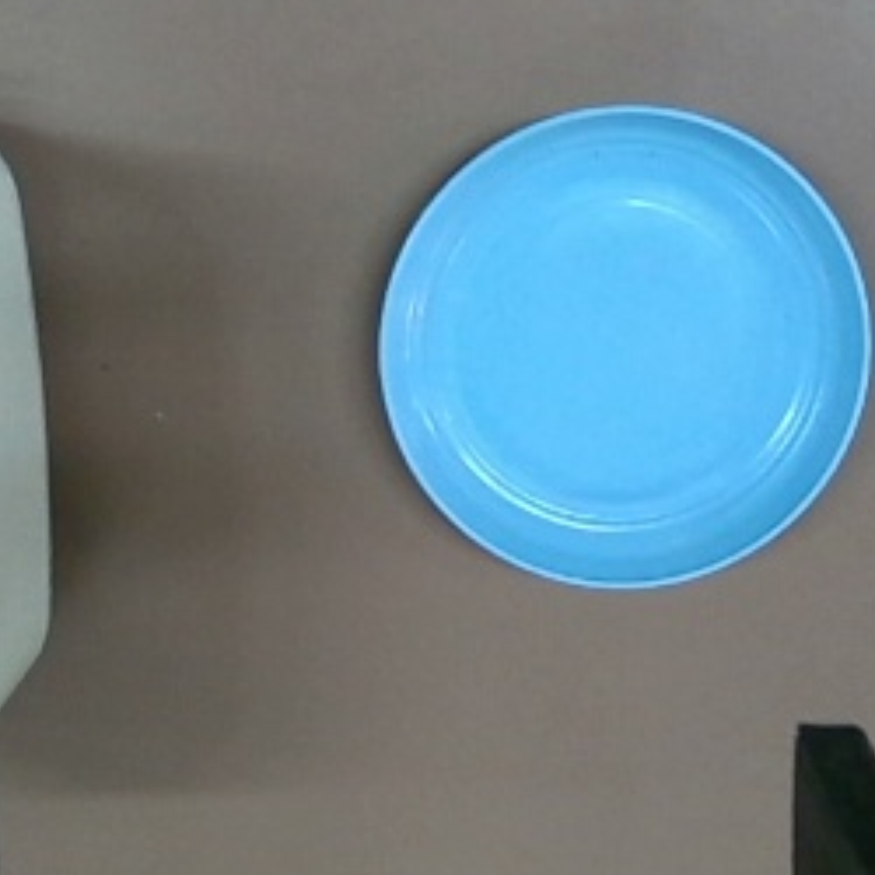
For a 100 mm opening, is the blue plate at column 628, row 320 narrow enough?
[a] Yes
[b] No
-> b
